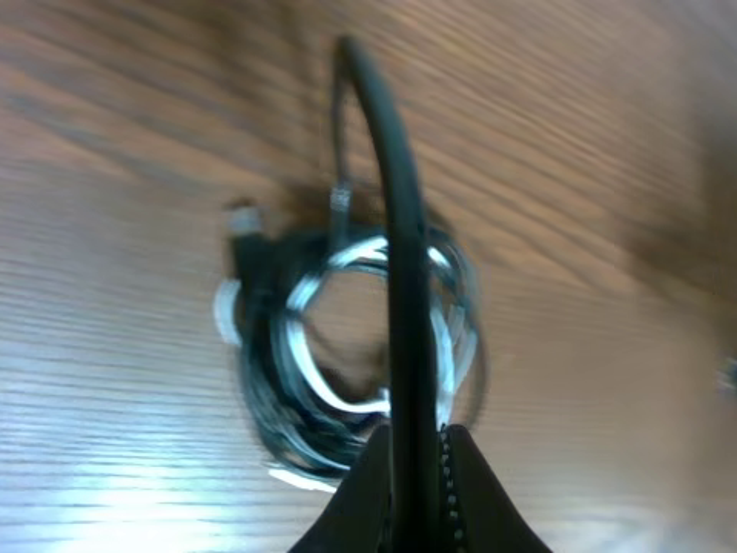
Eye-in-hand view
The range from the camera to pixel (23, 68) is 7.6 in.
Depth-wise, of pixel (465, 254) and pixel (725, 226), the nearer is pixel (465, 254).
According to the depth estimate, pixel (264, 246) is 9.3 in from the camera.
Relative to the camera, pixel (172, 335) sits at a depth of 8.9 in.
